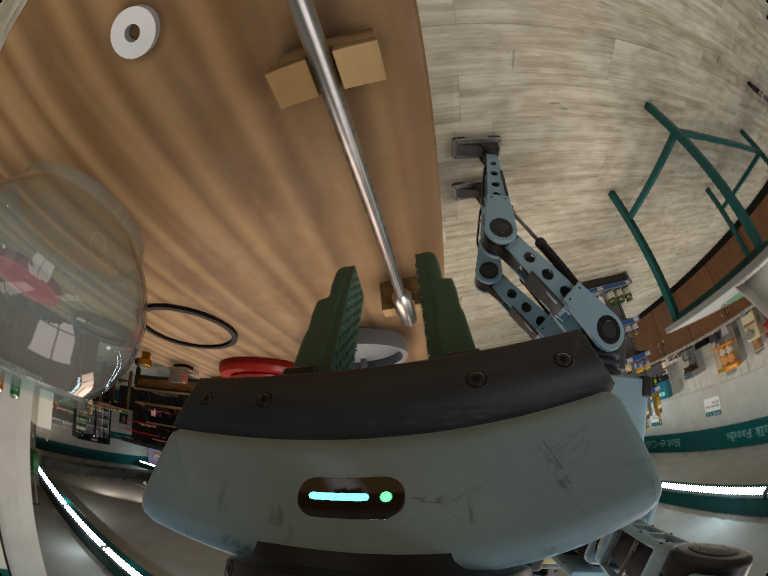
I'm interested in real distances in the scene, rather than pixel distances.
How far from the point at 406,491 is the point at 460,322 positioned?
6.2 cm

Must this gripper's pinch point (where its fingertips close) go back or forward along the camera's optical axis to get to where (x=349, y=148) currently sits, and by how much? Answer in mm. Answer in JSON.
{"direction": "back", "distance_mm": 45}

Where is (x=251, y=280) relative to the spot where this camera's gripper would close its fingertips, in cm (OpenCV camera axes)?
(-11.9, 0.0, 8.4)

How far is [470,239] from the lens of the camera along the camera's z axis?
58.92 inches

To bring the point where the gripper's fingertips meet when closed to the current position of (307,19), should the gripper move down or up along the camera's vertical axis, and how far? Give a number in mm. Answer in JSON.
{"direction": "up", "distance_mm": 76}

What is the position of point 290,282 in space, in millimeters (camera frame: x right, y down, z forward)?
(-83, -5, 246)

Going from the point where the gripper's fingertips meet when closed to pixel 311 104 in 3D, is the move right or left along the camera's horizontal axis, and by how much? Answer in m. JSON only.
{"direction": "left", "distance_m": 0.036}

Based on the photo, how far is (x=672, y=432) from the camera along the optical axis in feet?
9.188

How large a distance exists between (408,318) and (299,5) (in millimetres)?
238

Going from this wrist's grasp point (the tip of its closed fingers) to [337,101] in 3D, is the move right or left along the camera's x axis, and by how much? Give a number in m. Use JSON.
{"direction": "left", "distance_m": 0.019}

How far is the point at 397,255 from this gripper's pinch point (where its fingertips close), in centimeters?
7.6

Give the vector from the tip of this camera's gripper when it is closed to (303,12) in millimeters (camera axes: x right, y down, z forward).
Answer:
(-27, -78, -96)

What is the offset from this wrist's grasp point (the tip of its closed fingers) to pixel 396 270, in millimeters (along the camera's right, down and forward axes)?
(6, -5, 42)

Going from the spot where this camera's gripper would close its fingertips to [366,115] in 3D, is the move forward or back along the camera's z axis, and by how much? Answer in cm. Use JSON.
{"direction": "back", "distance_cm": 3.2}

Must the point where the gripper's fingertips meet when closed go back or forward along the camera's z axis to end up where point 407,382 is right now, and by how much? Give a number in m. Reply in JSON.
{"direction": "back", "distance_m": 0.092}

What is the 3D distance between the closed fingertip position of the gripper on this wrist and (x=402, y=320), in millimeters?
120

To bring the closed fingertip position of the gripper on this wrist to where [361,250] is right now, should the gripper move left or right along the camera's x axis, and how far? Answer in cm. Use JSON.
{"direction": "left", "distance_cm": 1.9}

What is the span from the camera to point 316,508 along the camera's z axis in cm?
3.8

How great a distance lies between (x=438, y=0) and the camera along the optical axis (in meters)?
0.496
